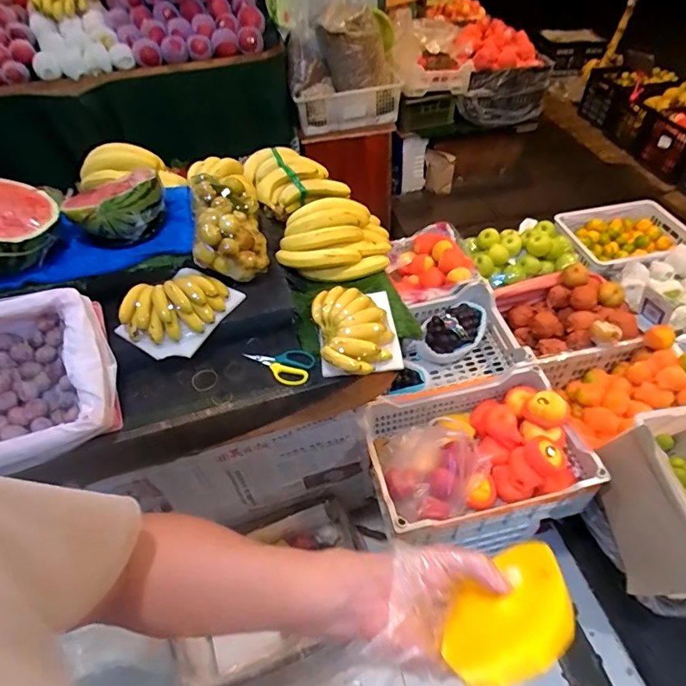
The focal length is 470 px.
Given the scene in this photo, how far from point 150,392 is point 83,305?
0.626 ft

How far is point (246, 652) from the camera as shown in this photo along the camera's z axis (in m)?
1.218

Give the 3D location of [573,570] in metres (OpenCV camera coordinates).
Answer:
(0.690, 0.679, 1.400)

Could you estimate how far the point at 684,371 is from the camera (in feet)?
4.574

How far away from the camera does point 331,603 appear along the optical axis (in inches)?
14.64

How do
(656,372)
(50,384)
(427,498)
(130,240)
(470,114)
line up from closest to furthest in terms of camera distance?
(50,384) < (130,240) < (427,498) < (656,372) < (470,114)

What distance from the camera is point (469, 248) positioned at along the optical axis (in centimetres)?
186.0

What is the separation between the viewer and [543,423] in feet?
3.932

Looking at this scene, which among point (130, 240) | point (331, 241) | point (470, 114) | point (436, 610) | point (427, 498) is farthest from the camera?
point (470, 114)

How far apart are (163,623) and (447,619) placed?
0.228 metres

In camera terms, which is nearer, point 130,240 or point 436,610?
point 436,610

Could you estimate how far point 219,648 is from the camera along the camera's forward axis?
1218 mm

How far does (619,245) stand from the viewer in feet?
6.600

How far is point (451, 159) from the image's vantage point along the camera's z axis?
2523 mm

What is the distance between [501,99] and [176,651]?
8.793ft

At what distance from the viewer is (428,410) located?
1340mm

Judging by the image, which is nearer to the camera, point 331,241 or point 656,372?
point 331,241

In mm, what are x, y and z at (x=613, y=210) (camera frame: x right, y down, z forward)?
(1239, -606, 2110)

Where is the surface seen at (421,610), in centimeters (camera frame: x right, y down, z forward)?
(6.0, 20.3, 35.9)

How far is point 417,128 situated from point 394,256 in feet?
3.282

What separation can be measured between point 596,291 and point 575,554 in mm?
880

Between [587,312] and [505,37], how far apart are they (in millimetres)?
1633

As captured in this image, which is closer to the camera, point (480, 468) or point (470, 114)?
point (480, 468)
